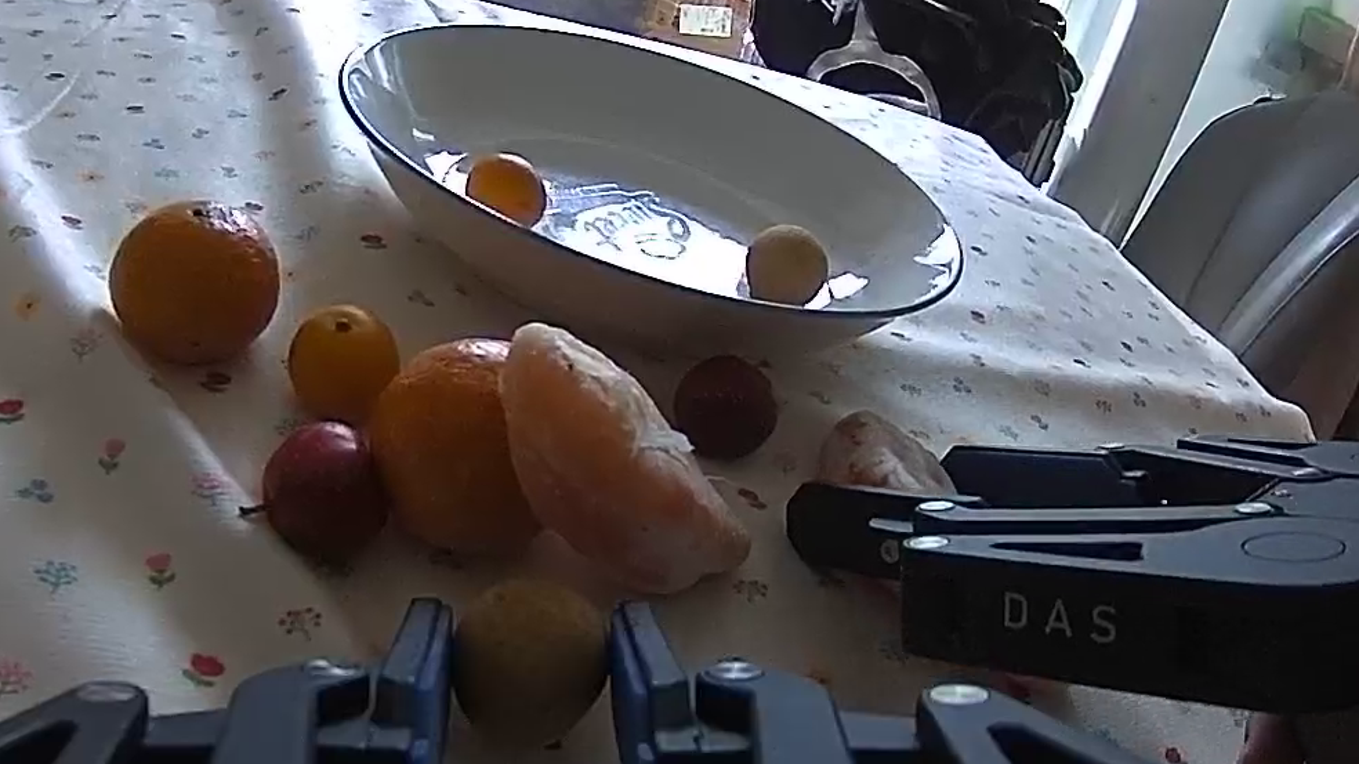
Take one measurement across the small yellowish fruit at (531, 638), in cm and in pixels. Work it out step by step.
Physical size ≈ 2.3 cm
Opposite edges: (531, 579), (531, 748)
Size in pixels = 748 - 579 = 169 px
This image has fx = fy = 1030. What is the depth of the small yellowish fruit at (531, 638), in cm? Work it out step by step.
Depth = focal length · physical size / size in pixels = 1030 · 2.3 / 169 = 14.0 cm
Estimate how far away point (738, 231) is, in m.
0.356
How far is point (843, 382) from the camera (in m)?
0.298
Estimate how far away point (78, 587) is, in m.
0.169
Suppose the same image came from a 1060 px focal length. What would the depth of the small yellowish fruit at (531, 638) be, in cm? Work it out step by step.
Depth = focal length · physical size / size in pixels = 1060 · 2.3 / 169 = 14.4 cm
